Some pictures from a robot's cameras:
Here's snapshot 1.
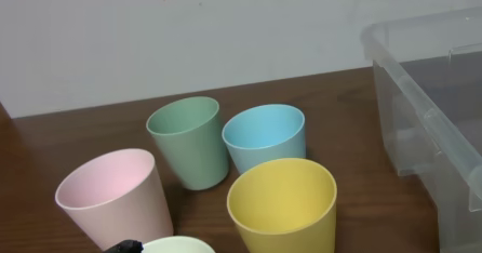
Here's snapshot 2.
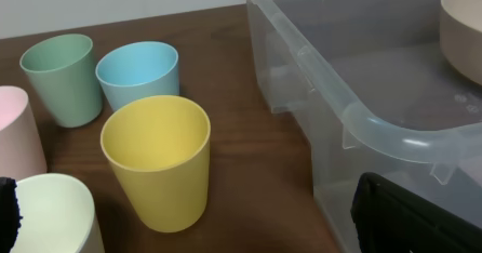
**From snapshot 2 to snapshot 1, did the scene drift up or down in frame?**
down

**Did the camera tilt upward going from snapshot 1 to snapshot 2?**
no

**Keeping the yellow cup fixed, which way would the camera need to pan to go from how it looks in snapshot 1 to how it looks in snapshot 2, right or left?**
right

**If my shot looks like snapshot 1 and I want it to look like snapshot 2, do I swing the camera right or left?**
right

